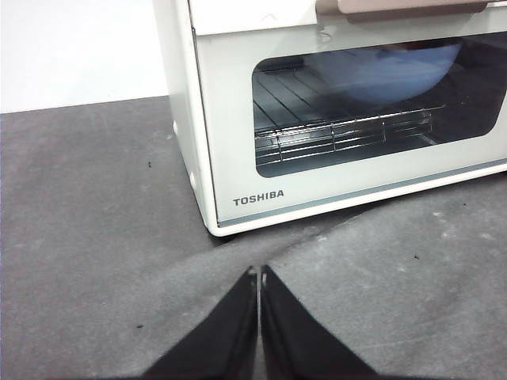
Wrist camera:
(1) In the direction the fingers point, how far is the blue bowl near (384,75) ahead of the jaws?
a. 216 millimetres
b. 609 millimetres
c. 363 millimetres
d. 129 millimetres
Solution: a
(2) Is the blue bowl near (384,75) on the gripper's line, within 50 millimetres?
a. Yes
b. No
Solution: b
